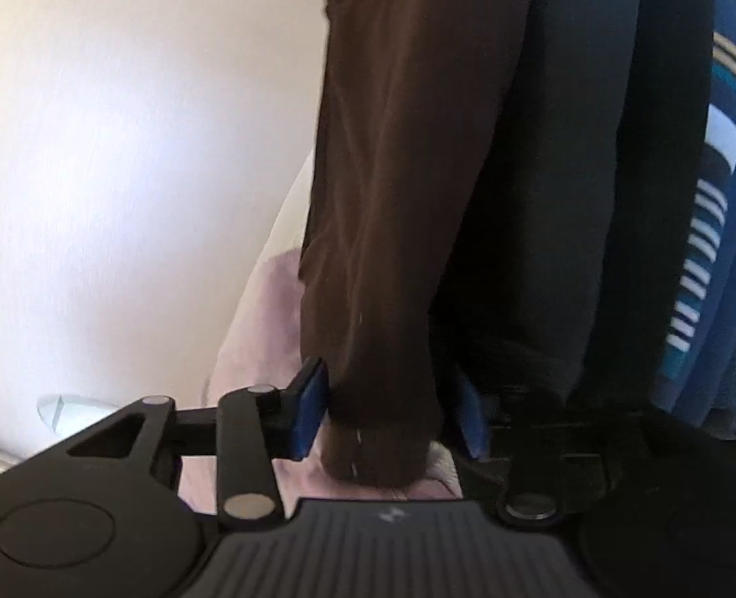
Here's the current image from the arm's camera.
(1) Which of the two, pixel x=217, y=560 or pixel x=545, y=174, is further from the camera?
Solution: pixel x=545, y=174
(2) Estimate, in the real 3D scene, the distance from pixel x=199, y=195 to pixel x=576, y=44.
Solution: 0.776 metres
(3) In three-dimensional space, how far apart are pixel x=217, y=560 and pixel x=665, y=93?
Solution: 0.152 metres
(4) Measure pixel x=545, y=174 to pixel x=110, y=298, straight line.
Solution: 0.997 metres
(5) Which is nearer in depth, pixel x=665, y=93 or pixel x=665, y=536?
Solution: pixel x=665, y=536
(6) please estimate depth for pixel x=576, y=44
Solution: 0.099 metres
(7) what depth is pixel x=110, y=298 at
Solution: 0.915 metres
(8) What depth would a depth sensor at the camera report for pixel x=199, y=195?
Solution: 0.786 metres
